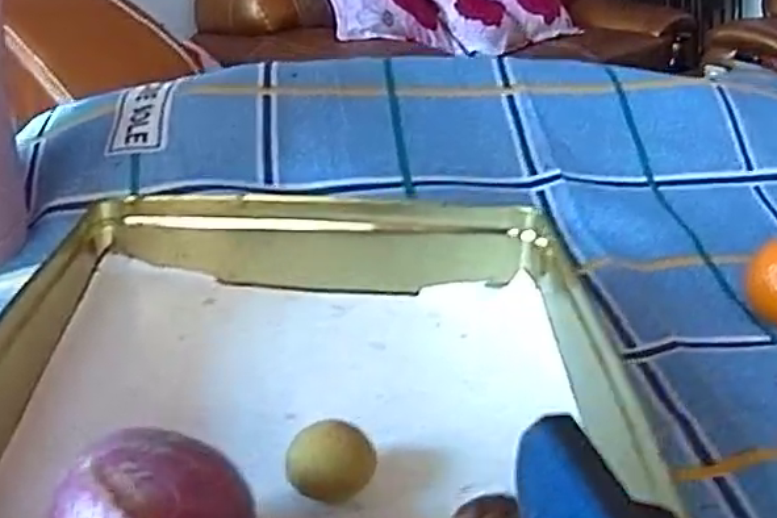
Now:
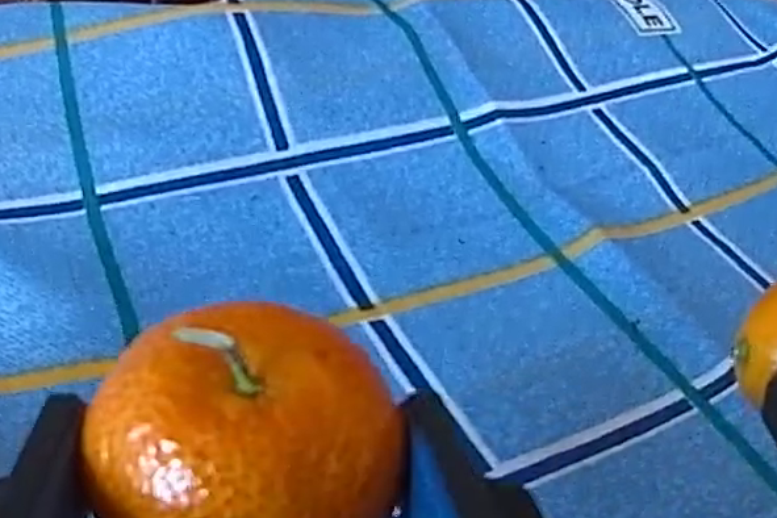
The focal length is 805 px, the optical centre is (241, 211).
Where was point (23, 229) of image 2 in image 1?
[619, 192]
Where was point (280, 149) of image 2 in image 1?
[750, 169]
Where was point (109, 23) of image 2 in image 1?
[643, 81]
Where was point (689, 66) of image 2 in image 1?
out of view
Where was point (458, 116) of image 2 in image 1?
out of view
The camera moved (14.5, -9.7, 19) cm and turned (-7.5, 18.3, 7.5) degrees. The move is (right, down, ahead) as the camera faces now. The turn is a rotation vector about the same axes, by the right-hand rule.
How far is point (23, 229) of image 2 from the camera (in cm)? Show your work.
Same point in image 1: (619, 192)
Lens distortion: too large to triangulate
Depth ≈ 28.0 cm
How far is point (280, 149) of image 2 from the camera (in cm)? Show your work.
Same point in image 1: (750, 169)
Lens distortion: too large to triangulate
Depth ≈ 31.4 cm
